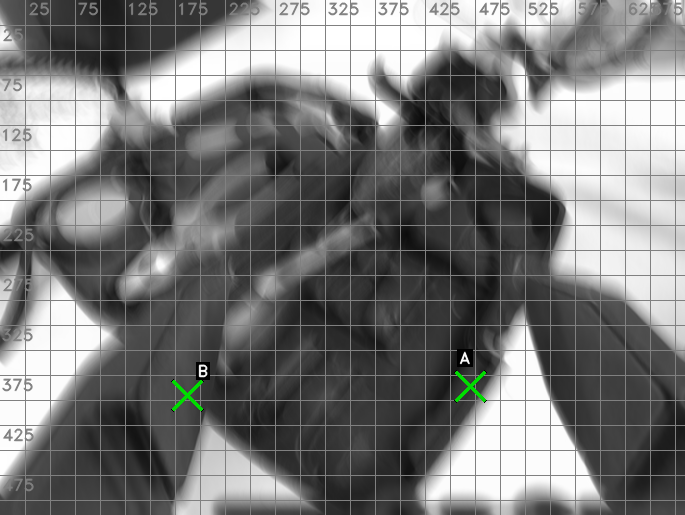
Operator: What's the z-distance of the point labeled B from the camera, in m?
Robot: 0.074 metres
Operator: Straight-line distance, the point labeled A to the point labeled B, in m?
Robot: 0.153 metres
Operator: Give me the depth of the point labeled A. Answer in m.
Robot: 0.195 metres
